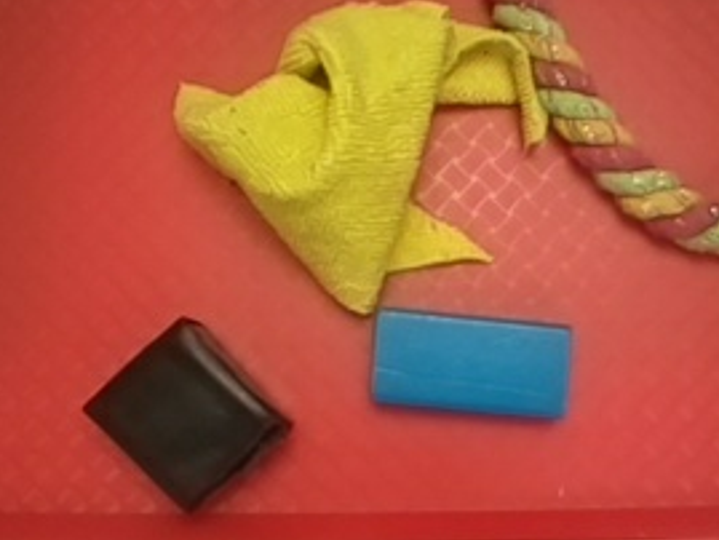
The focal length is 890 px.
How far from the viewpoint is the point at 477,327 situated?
0.269m

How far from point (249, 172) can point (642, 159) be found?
0.394 feet

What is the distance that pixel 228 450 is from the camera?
260mm

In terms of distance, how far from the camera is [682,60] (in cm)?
29.0

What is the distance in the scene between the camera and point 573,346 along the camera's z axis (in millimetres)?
279

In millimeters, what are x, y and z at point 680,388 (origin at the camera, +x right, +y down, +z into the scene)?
(103, 38, 276)

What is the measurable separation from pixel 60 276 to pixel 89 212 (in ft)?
0.075

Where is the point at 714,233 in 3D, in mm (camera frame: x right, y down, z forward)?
(111, -12, 268)

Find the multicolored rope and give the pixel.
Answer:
[576,116]

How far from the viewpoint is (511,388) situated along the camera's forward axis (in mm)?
266

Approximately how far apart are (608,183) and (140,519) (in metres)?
0.181

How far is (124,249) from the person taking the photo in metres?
0.293

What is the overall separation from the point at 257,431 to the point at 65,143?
11.7 cm

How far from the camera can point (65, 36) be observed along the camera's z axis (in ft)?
0.999

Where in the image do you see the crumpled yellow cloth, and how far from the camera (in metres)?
(351, 145), 0.253 metres

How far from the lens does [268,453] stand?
281 millimetres
